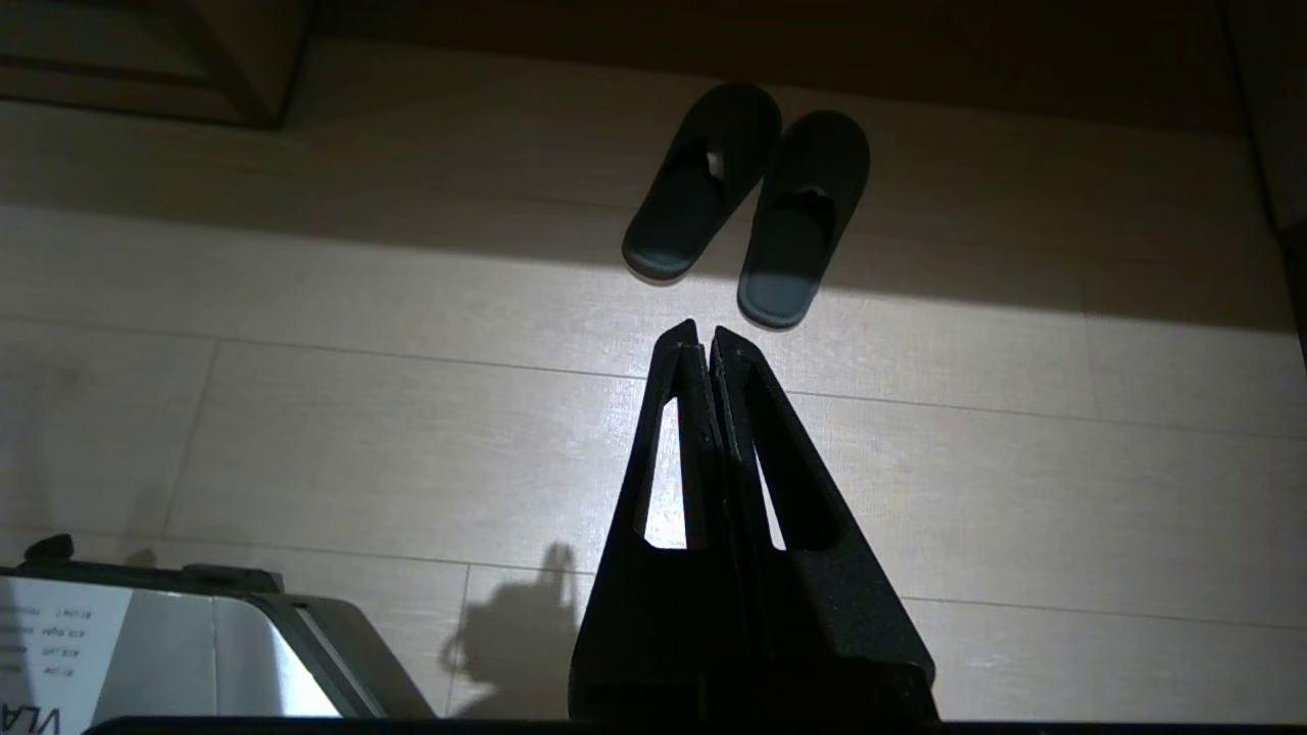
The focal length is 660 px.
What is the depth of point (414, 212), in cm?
71.4
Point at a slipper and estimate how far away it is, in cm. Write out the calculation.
Position in the image: (728, 136)
Endpoints: (664, 162), (739, 201)
Apparent size = sqrt((739 - 664)^2 + (201 - 162)^2) = 85 px
True size ≈ 9.6 cm
Distance from the camera = focal length * true size / apparent size = 660 * 9.6 / 85 = 74.5 cm
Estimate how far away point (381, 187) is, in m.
0.720
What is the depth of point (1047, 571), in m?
0.647
